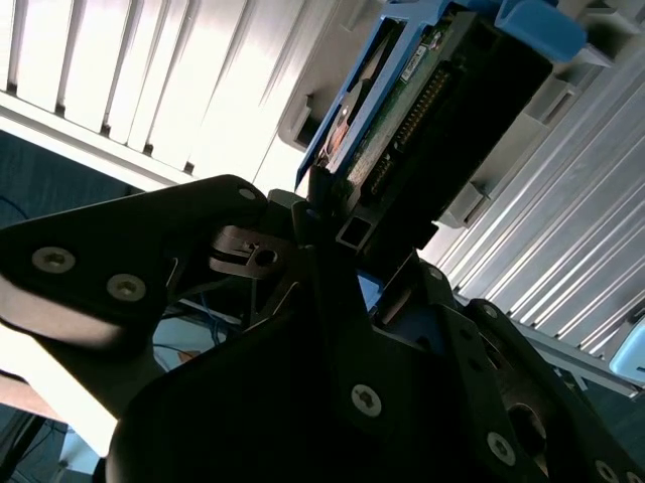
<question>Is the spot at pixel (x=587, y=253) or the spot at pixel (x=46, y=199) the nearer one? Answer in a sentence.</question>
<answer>Of the spot at pixel (x=587, y=253) and the spot at pixel (x=46, y=199), the camera is closer to the spot at pixel (x=587, y=253).</answer>
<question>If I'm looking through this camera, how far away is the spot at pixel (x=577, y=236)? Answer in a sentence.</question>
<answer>The distance between the lens and the spot at pixel (x=577, y=236) is 42.2 centimeters.</answer>
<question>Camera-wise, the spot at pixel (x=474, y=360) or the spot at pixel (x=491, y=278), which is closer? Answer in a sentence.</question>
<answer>The spot at pixel (x=474, y=360) and the spot at pixel (x=491, y=278) differ in depth, and the closer of them is the spot at pixel (x=474, y=360).</answer>
